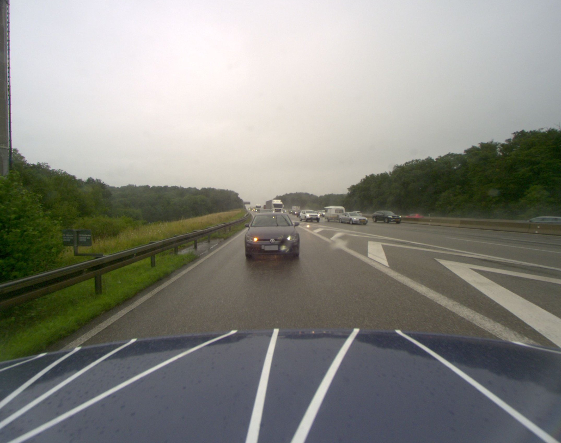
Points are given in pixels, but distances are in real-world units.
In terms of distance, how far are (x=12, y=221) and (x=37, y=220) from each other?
31.3 inches

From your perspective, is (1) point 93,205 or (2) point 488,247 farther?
(1) point 93,205

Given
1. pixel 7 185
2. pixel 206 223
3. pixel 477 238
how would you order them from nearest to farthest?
pixel 7 185 < pixel 477 238 < pixel 206 223

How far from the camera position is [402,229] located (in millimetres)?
21270

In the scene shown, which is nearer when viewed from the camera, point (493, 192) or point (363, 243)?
point (363, 243)

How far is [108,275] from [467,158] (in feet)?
328

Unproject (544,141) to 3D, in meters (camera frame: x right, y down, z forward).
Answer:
(63.13, -19.24, 56.83)

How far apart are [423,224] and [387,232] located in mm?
16417

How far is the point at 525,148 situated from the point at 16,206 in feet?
274

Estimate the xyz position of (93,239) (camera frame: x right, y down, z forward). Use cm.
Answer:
(-1511, 143, 1899)

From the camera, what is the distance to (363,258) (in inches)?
303

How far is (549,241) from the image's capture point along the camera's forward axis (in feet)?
46.0

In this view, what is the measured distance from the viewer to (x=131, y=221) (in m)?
24.4

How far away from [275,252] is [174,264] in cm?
326

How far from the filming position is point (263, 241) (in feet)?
22.7

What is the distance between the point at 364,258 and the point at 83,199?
6204 centimetres

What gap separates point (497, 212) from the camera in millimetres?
58932

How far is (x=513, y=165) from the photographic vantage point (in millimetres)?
69651

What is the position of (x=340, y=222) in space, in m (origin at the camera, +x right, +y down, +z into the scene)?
(7.50, 0.02, 30.08)

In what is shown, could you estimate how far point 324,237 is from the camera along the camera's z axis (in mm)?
13685

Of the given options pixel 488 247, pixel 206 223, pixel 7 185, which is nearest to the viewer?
pixel 7 185

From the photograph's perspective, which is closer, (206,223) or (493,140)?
(206,223)

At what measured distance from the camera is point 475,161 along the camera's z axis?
227ft
